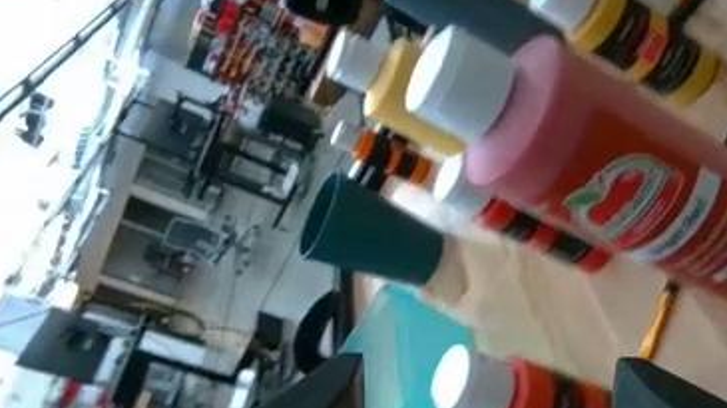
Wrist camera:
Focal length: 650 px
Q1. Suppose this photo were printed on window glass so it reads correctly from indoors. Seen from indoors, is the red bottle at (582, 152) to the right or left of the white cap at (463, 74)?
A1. right

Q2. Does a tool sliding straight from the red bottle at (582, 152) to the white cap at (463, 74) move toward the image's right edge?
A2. no

